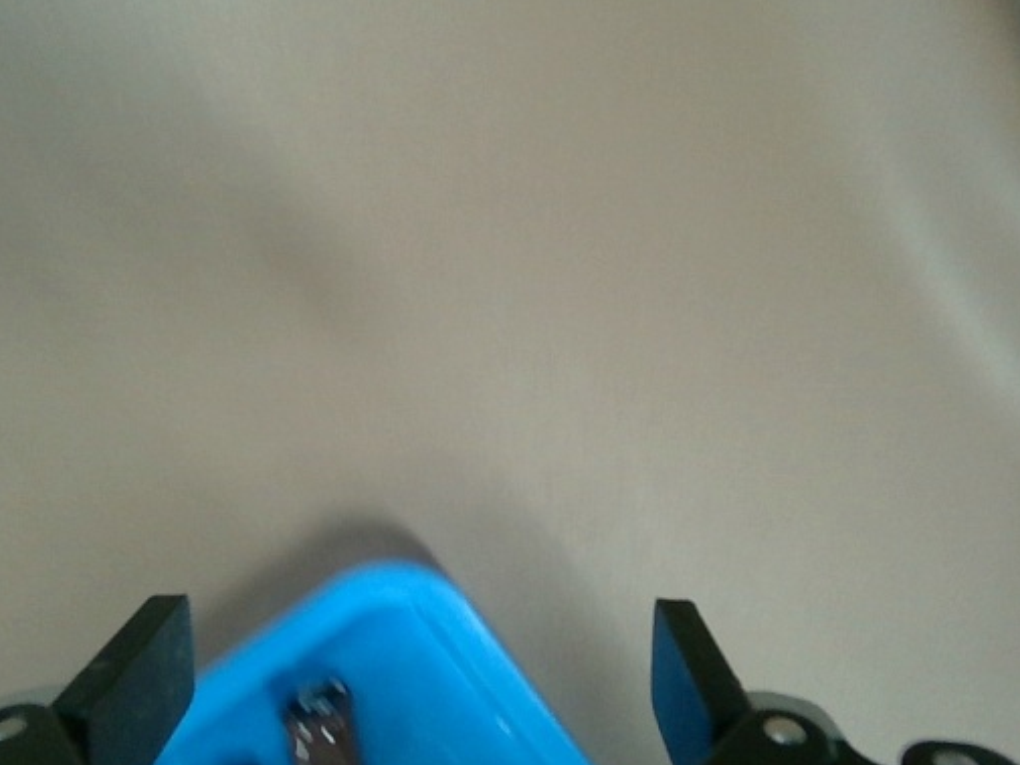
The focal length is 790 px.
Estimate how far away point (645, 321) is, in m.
0.33
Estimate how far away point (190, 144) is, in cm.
29.9
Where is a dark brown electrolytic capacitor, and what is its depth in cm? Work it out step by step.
Location: (318, 719)
Endpoints: (295, 762), (357, 750)
Span in the image = sqrt((357 - 295)^2 + (762 - 750)^2) = 63 px
Physical span: about 2.4 cm
Distance from the camera = focal length * physical span / span in the image = 790 * 2.4 / 63 = 30.1 cm
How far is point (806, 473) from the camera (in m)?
0.35
